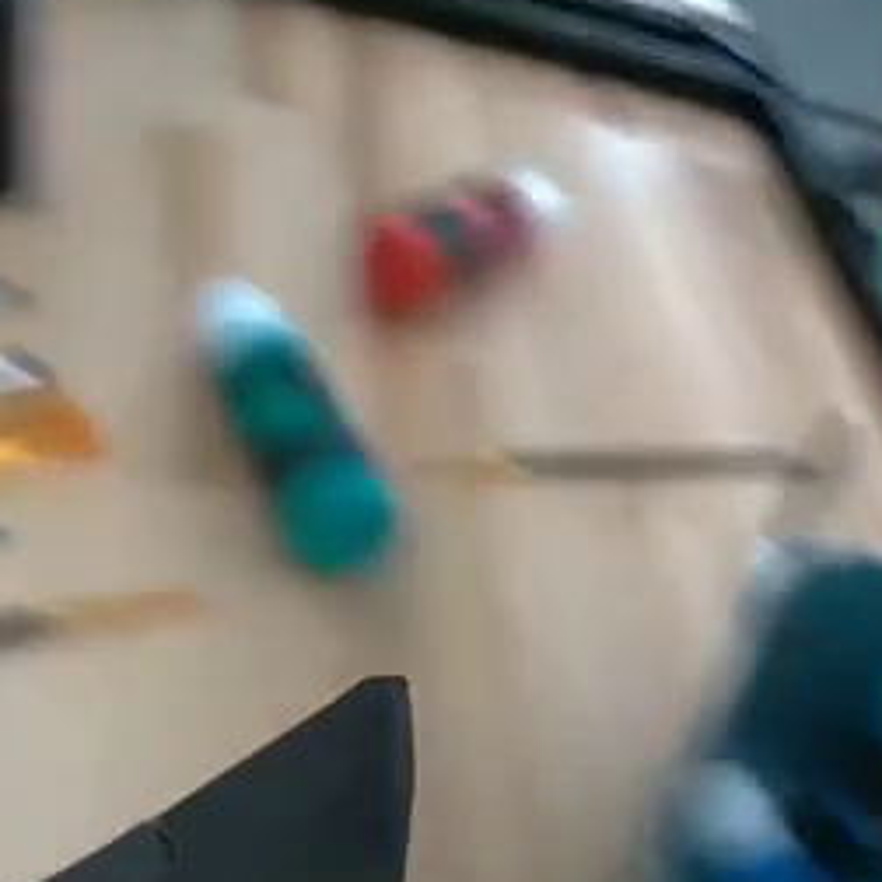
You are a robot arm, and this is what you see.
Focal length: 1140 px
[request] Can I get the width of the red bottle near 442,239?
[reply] 3.3 centimeters
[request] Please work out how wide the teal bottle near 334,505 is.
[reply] 3.2 centimeters
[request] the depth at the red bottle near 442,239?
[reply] 41.4 centimeters
